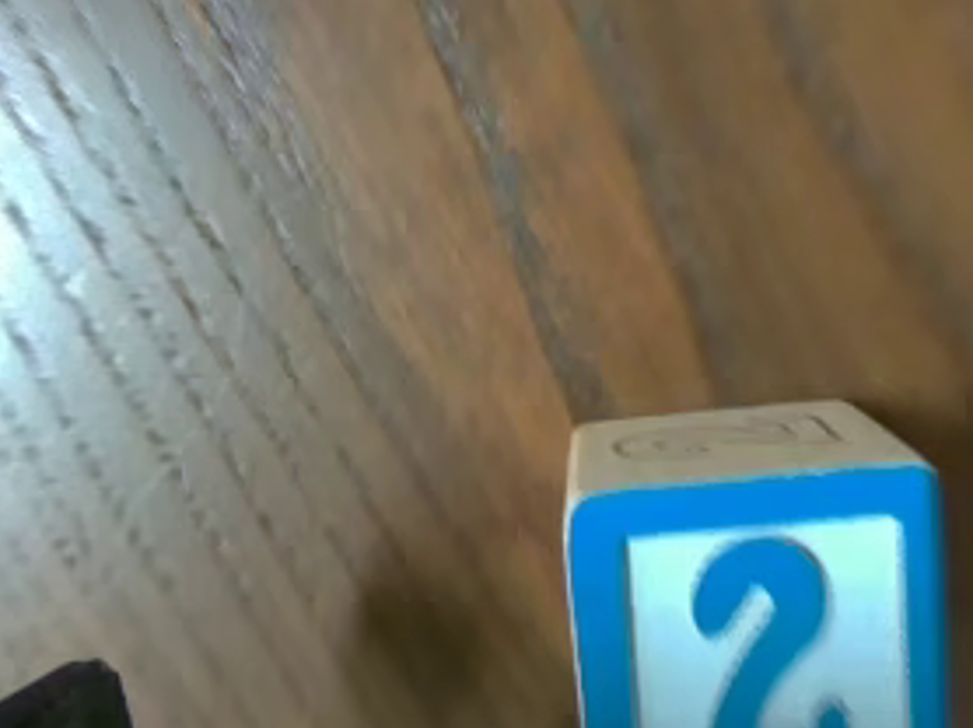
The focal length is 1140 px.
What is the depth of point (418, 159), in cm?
11.7
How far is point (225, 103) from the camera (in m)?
0.116
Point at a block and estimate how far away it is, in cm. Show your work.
Location: (750, 512)
Edges: (575, 637), (938, 604)
Size in pixels = √((938 - 575)² + (637 - 604)²) = 364 px
True size ≈ 2.9 cm
Depth = focal length · true size / size in pixels = 1140 · 2.9 / 364 = 9.1 cm
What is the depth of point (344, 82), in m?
0.116
